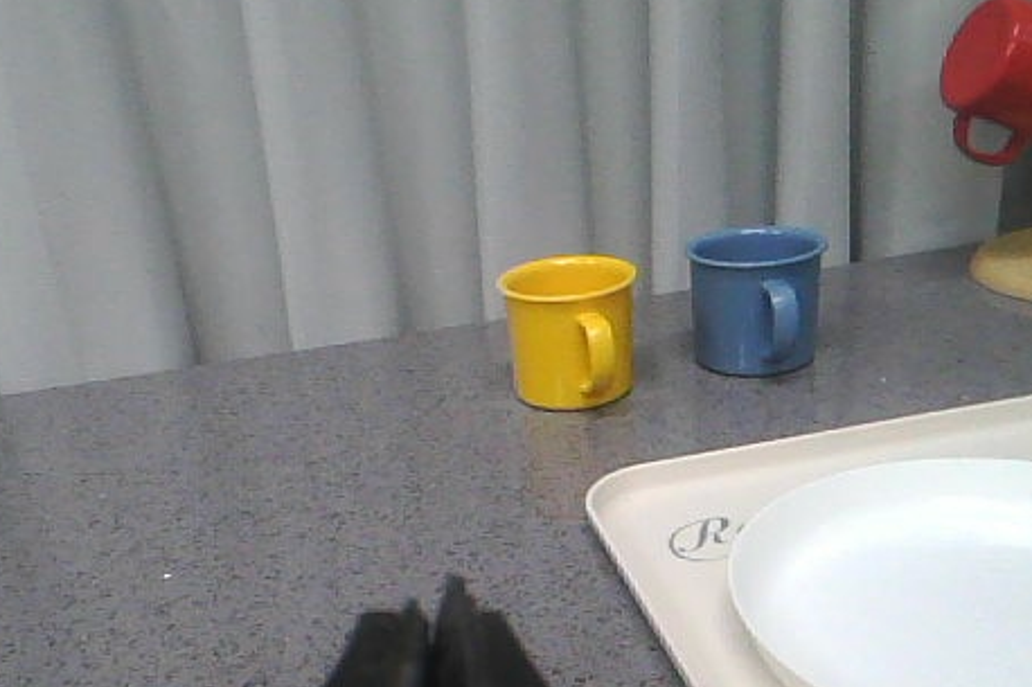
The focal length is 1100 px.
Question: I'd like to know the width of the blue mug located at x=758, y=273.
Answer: Just about 6.8 centimetres.

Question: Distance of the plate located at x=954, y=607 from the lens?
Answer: Roughly 40.8 centimetres.

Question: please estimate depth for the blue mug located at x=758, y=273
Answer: I'd say 60.5 centimetres.

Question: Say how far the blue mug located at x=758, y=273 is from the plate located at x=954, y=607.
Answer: Looks like 24.9 centimetres.

